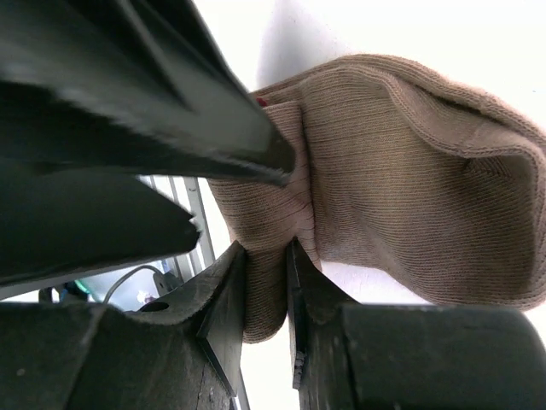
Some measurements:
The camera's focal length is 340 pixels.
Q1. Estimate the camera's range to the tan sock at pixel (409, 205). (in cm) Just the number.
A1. 10.6

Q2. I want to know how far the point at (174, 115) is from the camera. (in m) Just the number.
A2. 0.054

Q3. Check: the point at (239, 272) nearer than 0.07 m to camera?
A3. nope

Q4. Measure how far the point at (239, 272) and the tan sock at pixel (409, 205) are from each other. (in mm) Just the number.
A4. 59

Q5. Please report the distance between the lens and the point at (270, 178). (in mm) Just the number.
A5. 83

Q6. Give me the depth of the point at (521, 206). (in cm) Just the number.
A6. 8.1

